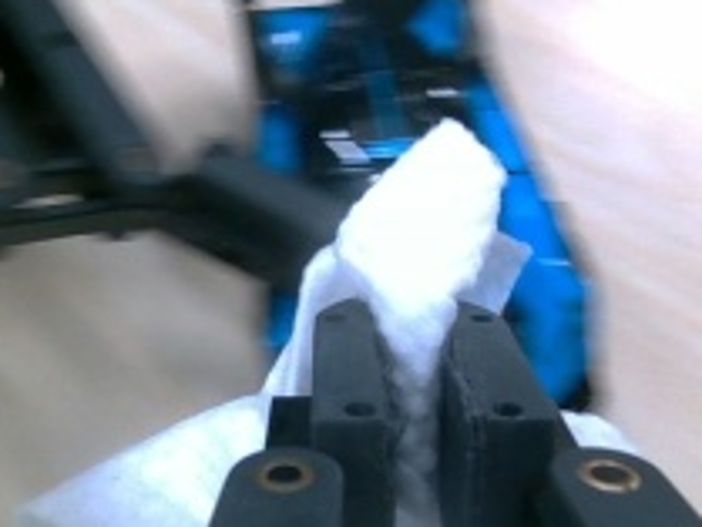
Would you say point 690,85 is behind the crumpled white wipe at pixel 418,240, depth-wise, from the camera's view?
Yes.
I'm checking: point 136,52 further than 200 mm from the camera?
Yes.
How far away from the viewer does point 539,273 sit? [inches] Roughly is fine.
The depth is 6 in.
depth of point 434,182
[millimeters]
It's about 89 mm away.
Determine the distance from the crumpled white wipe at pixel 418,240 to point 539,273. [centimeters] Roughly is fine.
About 7 cm apart.
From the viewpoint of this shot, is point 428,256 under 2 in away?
No.
